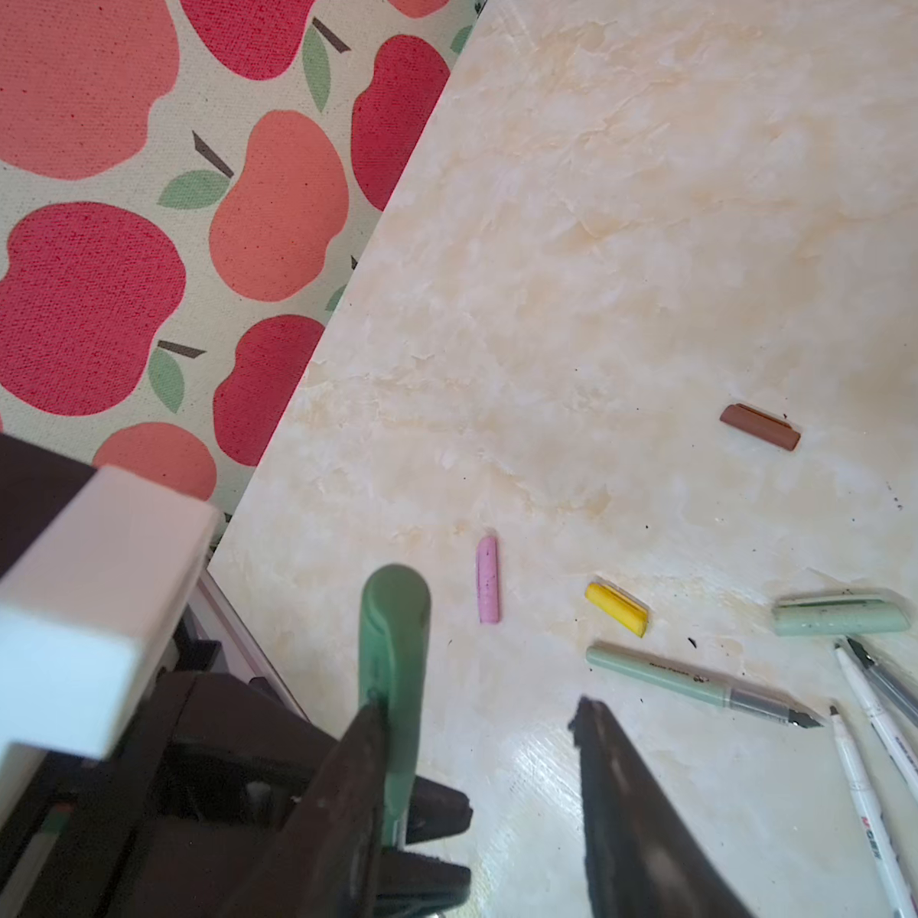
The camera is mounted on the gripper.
<question>Assuming grippers parked at each side edge of the image and the closer one picks things up, will the left gripper pick up the yellow cap near (622,610)?</question>
<answer>no</answer>
<question>If I rotate the picture 90 degrees clockwise, is the gripper below or above the yellow cap near (622,610)?</question>
<answer>above</answer>
